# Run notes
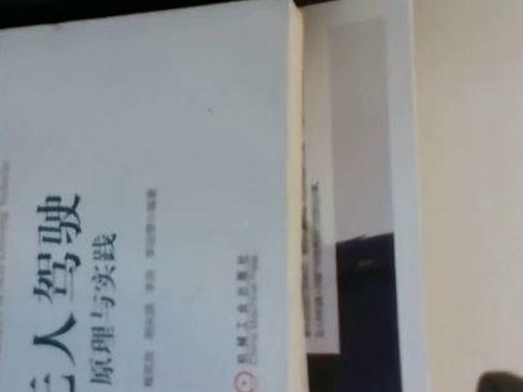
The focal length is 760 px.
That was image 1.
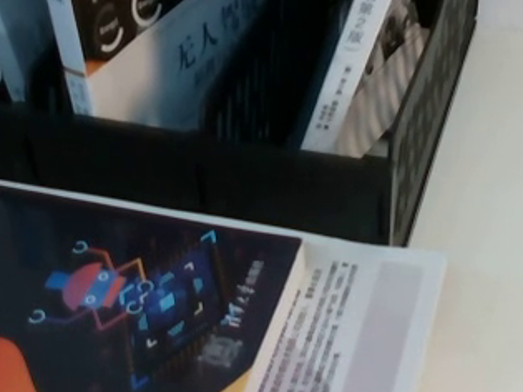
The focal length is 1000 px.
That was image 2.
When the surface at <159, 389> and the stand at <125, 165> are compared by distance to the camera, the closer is the surface at <159, 389>.
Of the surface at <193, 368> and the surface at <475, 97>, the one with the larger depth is the surface at <475, 97>.
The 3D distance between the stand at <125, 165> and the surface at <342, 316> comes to one hundred nineteen millimetres.
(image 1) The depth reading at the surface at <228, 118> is two hundred thirty-five millimetres.
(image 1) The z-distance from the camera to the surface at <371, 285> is two hundred forty-two millimetres.
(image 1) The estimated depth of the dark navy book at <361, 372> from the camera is two hundred thirty-eight millimetres.
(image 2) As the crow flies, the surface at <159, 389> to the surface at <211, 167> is one hundred seven millimetres.
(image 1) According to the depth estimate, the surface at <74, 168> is two hundred forty-eight millimetres from the camera.
